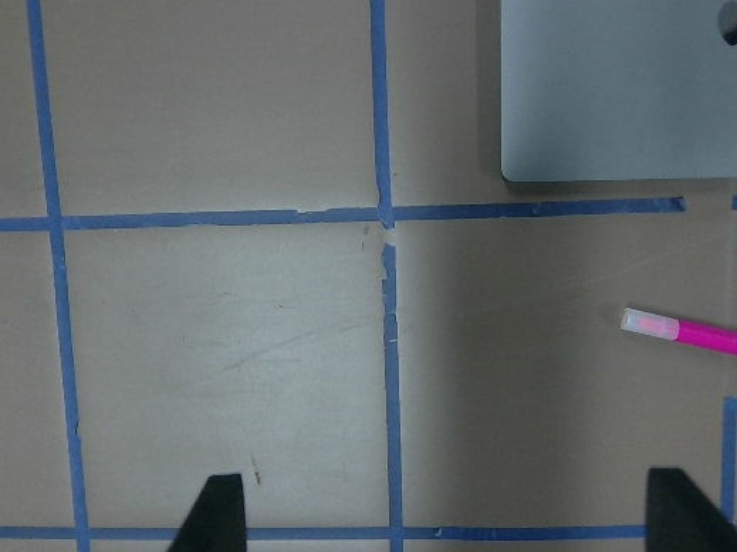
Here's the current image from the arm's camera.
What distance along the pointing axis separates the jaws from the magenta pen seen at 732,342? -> Only counting the approach direction, the magenta pen seen at 732,342 is forward of the fingertip plane by 28.9 cm.
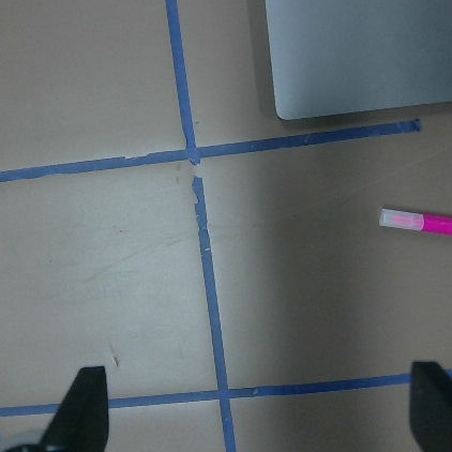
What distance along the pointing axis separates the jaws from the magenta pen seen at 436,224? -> Only counting the approach direction, the magenta pen seen at 436,224 is forward of the fingertip plane by 28.5 cm.
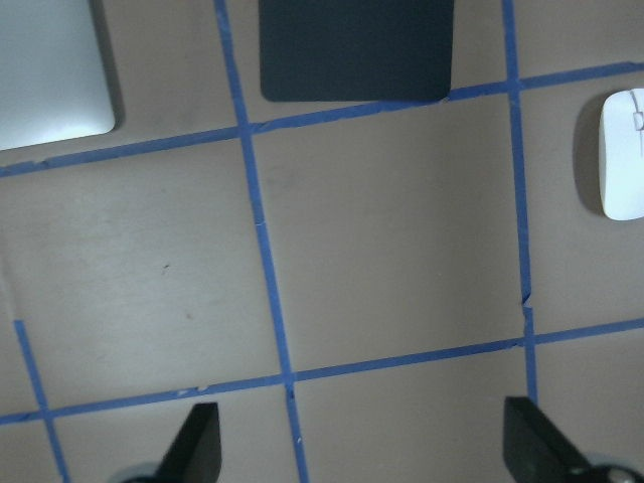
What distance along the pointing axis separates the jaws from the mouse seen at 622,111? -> Only counting the approach direction, the mouse seen at 622,111 is forward of the fingertip plane by 22.4 cm.
